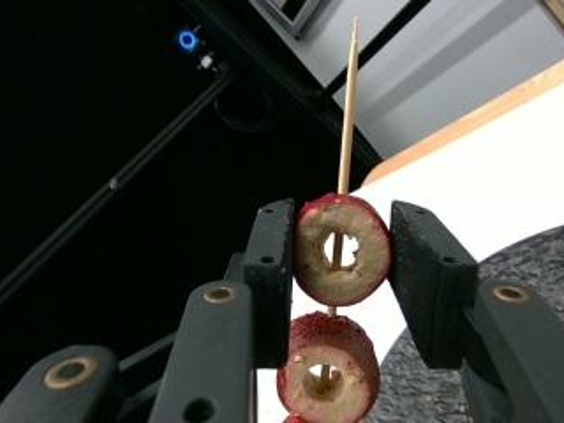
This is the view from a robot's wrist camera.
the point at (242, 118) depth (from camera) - 57.7 in.
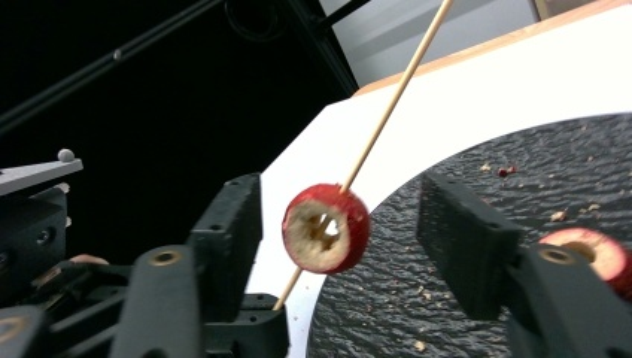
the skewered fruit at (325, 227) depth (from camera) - 4.3 in.
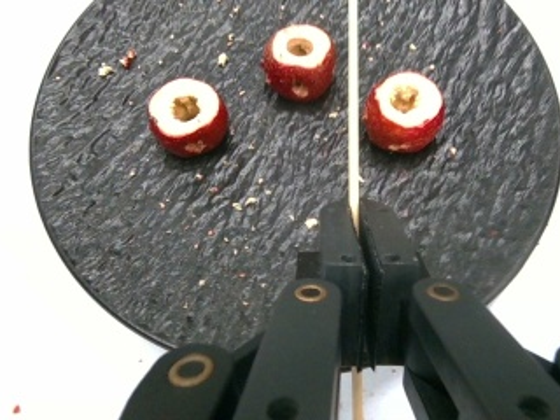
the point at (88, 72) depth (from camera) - 6.6 in.
